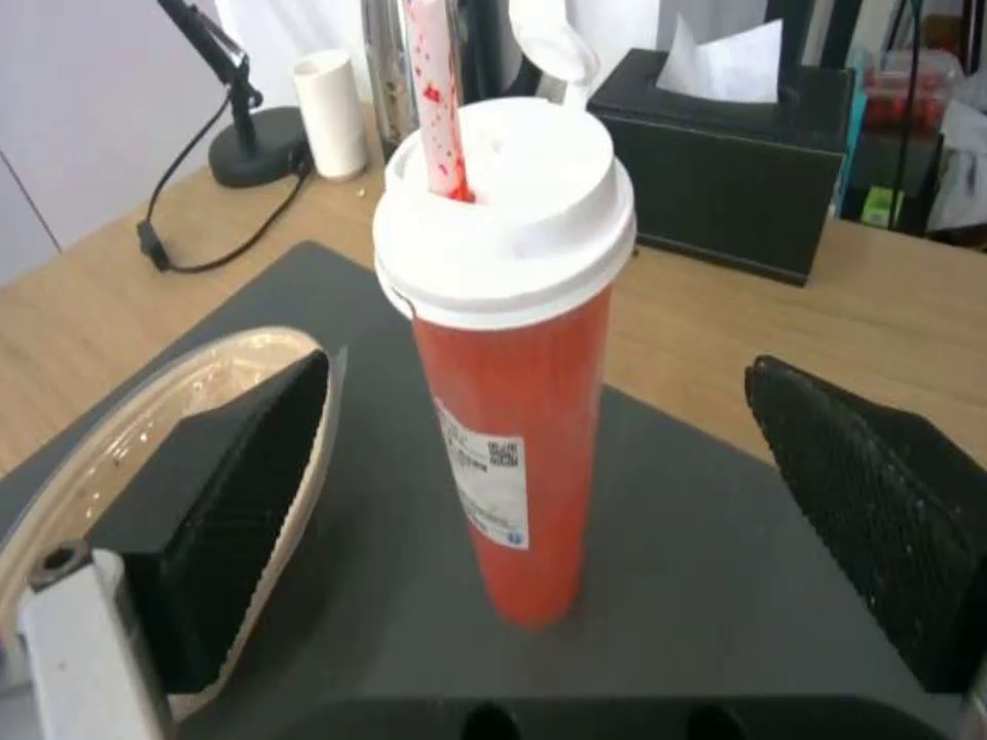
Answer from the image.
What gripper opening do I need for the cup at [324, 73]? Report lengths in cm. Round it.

7 cm

